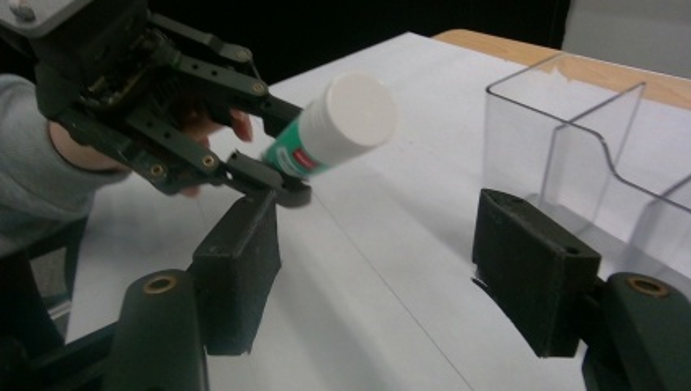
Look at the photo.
sensor-to-spot at (140,43) distance (centimeters) = 17.0
range delta the spot at (83,294) minus the divider @ (582,166) (centimeters) = 11.8
front-most of the spot at (297,370), the spot at (150,186) = spot at (297,370)
